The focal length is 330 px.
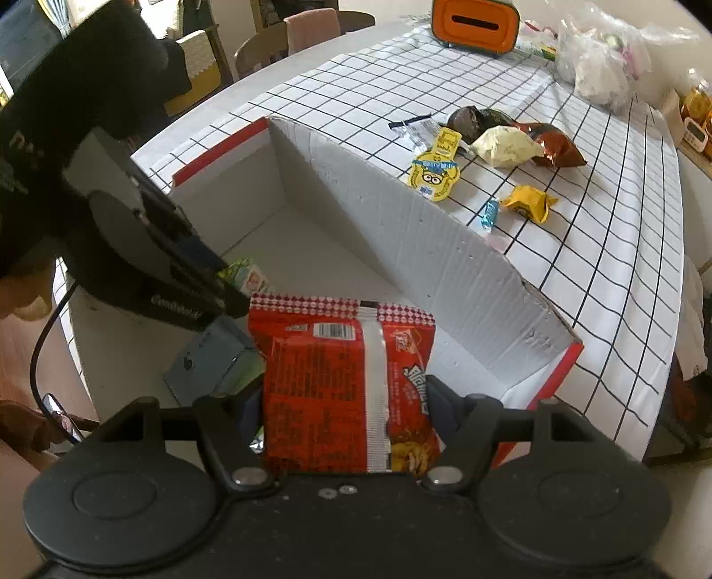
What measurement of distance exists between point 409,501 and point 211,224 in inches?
10.90

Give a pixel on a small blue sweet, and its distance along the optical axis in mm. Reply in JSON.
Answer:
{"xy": [489, 214], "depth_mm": 303}

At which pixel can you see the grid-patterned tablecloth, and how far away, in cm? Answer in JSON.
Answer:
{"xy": [578, 222], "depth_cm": 30.6}

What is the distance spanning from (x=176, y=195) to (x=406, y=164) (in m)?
0.250

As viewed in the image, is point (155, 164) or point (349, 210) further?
point (155, 164)

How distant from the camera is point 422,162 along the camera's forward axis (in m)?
0.330

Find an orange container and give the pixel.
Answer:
(474,22)

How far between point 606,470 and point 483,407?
0.042 metres

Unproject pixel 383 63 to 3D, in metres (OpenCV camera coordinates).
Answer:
(0.063, -0.440, 0.492)

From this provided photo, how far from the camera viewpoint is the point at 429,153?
33.4 cm

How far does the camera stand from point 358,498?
52 millimetres

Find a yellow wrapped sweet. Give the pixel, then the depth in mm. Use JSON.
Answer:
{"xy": [529, 203], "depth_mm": 291}

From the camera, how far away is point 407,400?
0.112 meters

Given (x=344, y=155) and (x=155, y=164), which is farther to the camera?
(x=155, y=164)

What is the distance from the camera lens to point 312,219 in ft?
1.015

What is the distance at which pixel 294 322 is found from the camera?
0.428 ft

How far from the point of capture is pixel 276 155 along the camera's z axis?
269mm

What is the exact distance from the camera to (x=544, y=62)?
1.745 ft

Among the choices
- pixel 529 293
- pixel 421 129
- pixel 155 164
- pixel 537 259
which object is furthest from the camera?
pixel 155 164

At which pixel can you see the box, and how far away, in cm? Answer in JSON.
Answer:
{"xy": [400, 232], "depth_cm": 22.2}

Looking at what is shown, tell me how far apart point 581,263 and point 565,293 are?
0.164 feet

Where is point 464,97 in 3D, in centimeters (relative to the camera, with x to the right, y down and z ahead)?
(18.3, -32.6, 42.9)

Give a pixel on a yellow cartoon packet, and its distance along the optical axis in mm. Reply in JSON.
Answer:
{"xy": [434, 171], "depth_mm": 325}
